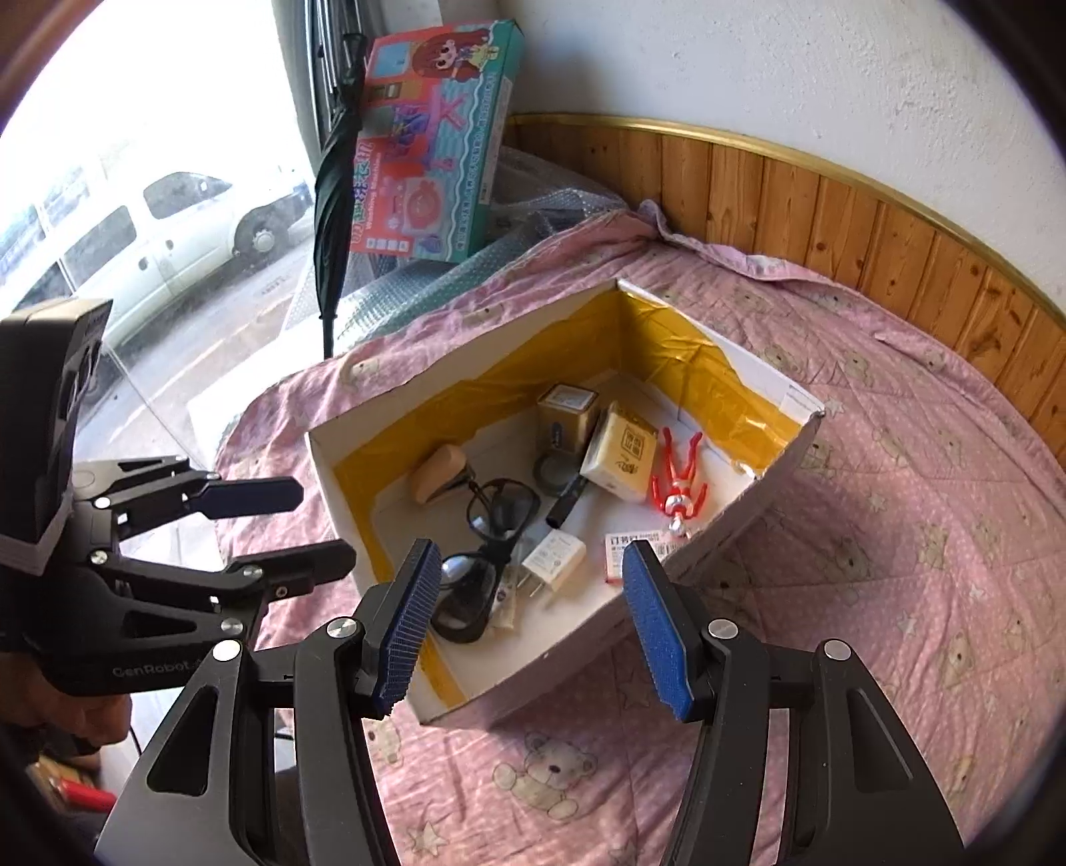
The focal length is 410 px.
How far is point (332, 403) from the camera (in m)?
0.443
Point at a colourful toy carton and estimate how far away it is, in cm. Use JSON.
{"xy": [434, 140], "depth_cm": 56.1}
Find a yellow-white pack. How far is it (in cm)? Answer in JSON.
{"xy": [620, 460], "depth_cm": 32.7}
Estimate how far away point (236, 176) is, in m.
2.647
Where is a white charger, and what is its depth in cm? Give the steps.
Pixel: (553, 557)
Opposite edges: (538, 578), (575, 537)
Apparent size = √((575 - 538)² + (578 - 537)²) = 55 px
Real size ≈ 4.2 cm
Distance = focal length × real size / apparent size = 410 × 4.2 / 55 = 31.3 cm
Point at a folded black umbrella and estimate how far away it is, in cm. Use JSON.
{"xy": [337, 187], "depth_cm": 52.4}
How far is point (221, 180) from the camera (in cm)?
256.2
